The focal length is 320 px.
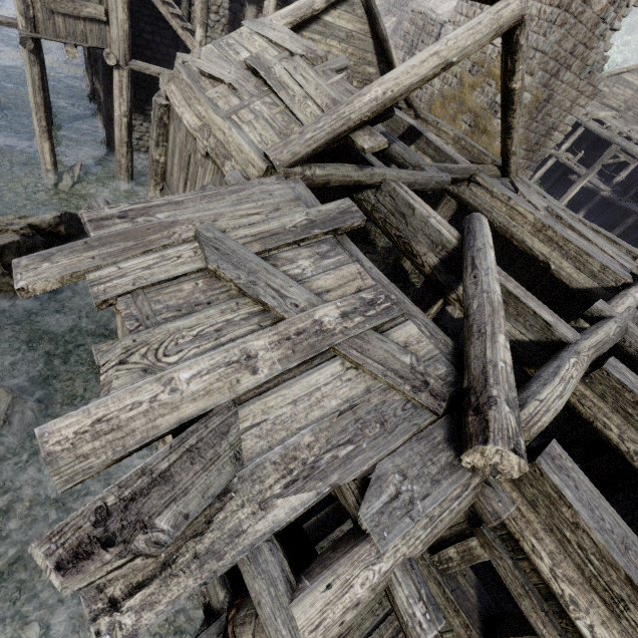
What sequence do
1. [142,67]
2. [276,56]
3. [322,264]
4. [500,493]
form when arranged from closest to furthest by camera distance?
[500,493], [322,264], [276,56], [142,67]

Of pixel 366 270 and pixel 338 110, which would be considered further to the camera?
pixel 338 110

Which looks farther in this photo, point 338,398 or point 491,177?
point 491,177

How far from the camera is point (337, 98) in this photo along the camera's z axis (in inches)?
228

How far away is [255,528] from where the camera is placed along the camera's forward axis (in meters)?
2.23

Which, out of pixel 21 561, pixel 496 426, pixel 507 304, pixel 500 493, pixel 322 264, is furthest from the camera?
pixel 21 561

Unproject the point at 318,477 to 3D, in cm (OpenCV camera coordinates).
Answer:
(0, 123, 248)

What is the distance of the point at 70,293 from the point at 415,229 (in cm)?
936

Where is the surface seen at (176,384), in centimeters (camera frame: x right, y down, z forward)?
(-118, 54, 264)

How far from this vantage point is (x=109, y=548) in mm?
1754

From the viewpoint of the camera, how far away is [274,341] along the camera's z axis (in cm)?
301

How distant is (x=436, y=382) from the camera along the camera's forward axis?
123 inches

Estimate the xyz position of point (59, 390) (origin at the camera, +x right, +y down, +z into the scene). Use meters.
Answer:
(-5.94, 1.64, 7.35)

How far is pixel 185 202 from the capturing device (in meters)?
4.19

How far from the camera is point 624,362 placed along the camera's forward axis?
9.31 m

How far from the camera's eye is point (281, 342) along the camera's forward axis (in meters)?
3.01

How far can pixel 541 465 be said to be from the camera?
2.85m

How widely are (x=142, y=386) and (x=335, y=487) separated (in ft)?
5.72

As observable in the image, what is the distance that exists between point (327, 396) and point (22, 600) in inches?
258

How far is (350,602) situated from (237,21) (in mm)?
17310

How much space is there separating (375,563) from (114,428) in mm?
2122

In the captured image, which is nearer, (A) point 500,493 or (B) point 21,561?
(A) point 500,493

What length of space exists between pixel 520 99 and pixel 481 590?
9275mm
